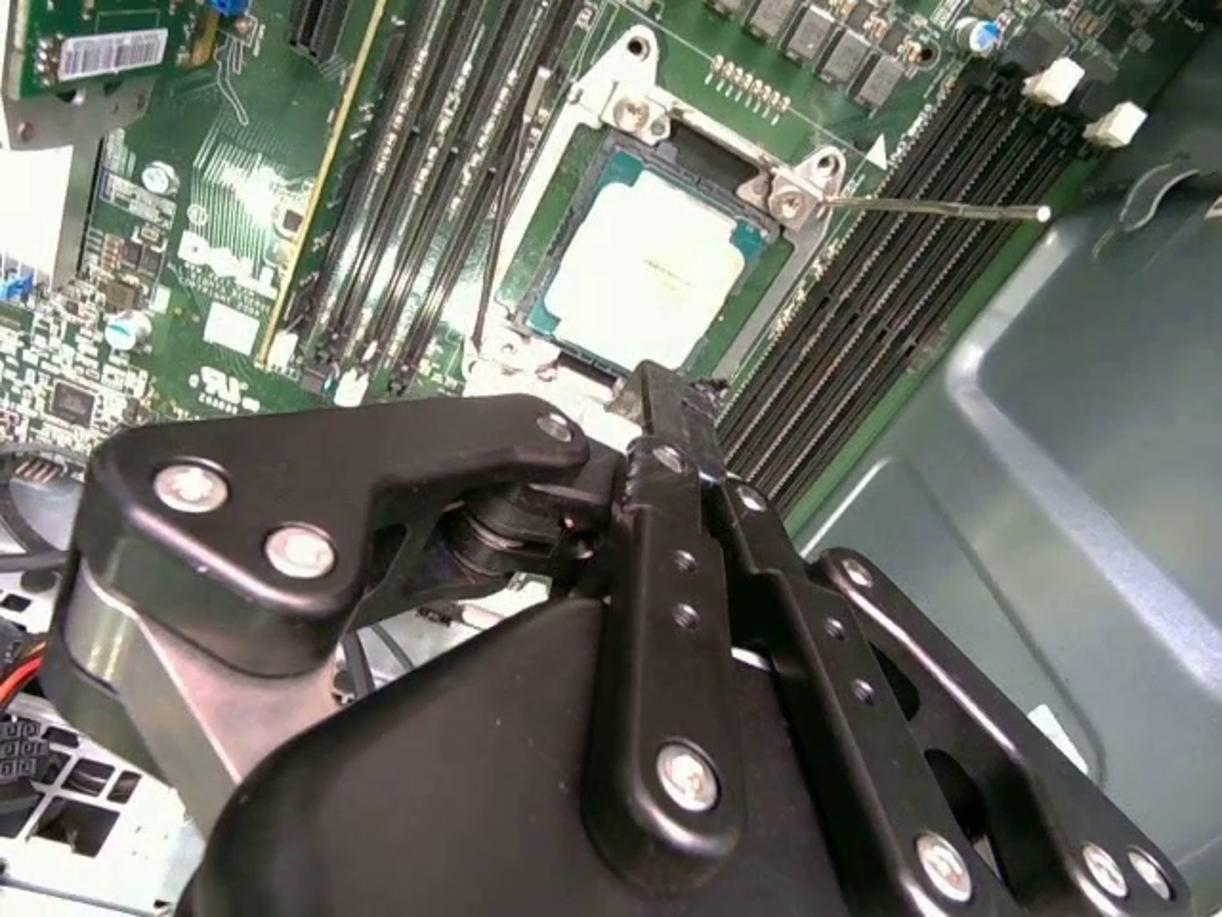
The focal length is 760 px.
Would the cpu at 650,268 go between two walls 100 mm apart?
Yes.
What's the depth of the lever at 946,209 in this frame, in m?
0.149 m from the camera.
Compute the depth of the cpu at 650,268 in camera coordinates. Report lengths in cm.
The cpu at 650,268 sits about 19.7 cm away.
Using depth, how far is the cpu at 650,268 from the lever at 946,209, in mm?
About 74 mm apart.
